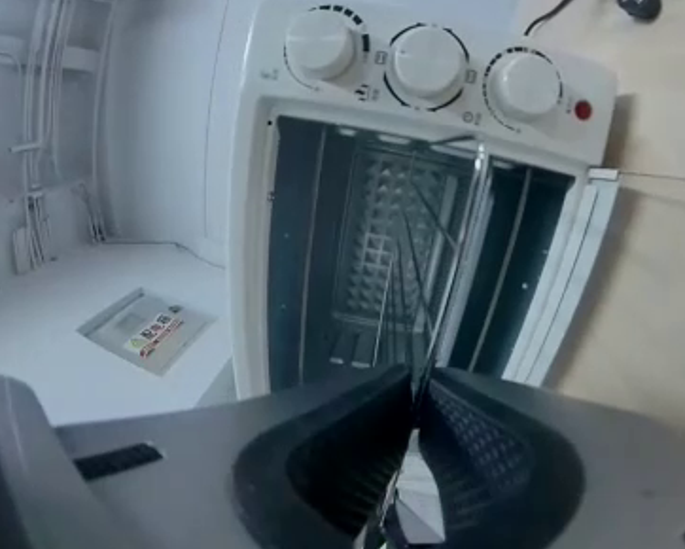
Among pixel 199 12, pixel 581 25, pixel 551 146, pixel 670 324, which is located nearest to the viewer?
pixel 670 324

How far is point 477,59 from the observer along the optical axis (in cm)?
12.4

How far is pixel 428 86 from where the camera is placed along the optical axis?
12.6 cm

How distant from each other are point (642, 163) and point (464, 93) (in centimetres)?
12.9

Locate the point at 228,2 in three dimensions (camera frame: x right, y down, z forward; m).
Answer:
(-0.759, -1.475, 1.200)

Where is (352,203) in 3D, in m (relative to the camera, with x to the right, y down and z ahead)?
(0.014, -0.108, 0.431)

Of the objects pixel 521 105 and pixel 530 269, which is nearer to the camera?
pixel 521 105

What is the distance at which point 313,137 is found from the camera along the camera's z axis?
227 mm

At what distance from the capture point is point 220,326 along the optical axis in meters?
1.399

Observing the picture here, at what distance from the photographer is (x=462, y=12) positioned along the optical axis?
98.0cm

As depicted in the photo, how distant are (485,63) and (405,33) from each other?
51 millimetres

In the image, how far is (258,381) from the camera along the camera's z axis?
270 mm

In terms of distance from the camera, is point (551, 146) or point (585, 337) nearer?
point (551, 146)

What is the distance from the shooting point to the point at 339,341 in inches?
18.37

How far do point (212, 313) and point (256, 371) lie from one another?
1.372 meters

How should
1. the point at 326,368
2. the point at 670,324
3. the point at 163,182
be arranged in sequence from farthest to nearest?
the point at 163,182, the point at 326,368, the point at 670,324

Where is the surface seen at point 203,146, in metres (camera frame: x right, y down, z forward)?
(-0.869, -0.727, 1.605)

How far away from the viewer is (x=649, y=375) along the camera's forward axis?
0.321 ft

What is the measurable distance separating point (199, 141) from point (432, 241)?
1720mm

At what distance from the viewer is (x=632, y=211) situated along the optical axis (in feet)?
0.392

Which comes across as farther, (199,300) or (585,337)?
(199,300)

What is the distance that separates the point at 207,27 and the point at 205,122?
56.8 centimetres

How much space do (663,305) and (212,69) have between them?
1992 mm
